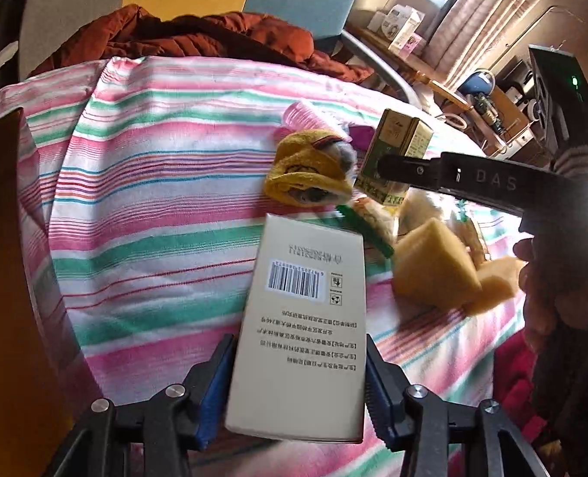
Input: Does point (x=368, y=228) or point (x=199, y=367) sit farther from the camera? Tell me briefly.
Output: Of point (x=368, y=228) and point (x=199, y=367), the one with the larger depth is point (x=368, y=228).
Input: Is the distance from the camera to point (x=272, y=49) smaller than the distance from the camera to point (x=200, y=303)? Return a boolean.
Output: False
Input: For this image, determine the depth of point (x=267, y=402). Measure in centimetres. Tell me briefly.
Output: Seen from the camera, point (x=267, y=402) lies at a depth of 7.9 cm.
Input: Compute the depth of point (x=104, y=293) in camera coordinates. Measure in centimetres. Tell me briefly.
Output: Measured from the camera, point (x=104, y=293) is 12.5 cm away.
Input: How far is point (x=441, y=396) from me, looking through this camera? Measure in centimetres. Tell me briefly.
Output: The estimated depth of point (x=441, y=396) from the camera is 16.6 cm.
